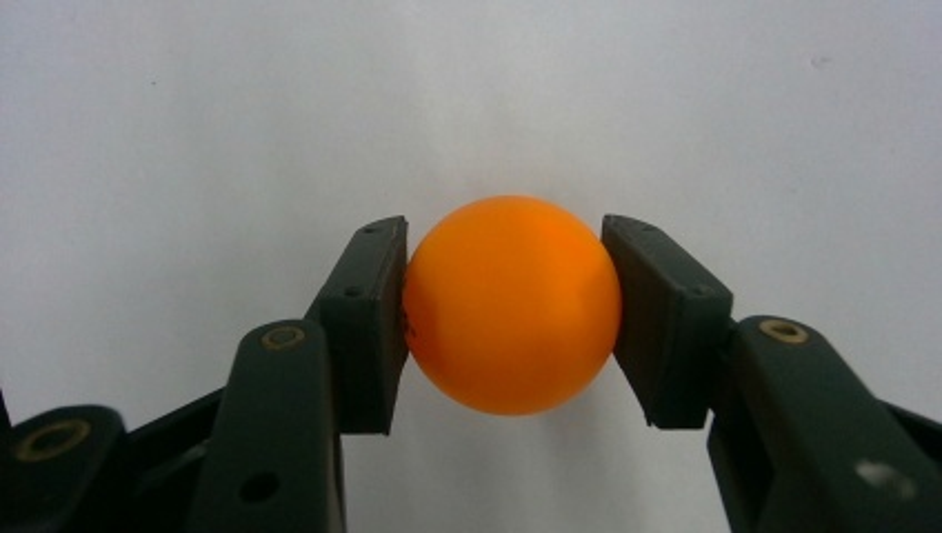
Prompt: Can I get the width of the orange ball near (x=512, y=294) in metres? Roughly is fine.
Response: For the orange ball near (x=512, y=294), the width is 0.04 m.

